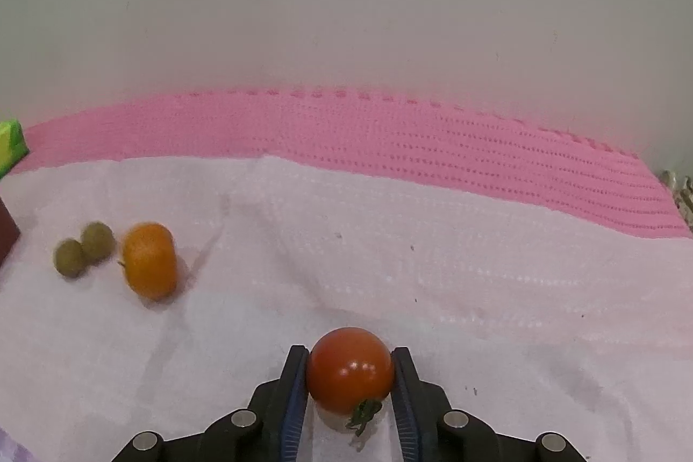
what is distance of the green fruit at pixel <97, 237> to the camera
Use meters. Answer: 0.163 m
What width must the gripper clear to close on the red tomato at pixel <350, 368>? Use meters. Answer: 0.030 m
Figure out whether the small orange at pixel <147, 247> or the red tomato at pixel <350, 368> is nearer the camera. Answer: The red tomato
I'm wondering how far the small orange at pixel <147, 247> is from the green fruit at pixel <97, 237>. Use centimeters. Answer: 6.5 cm
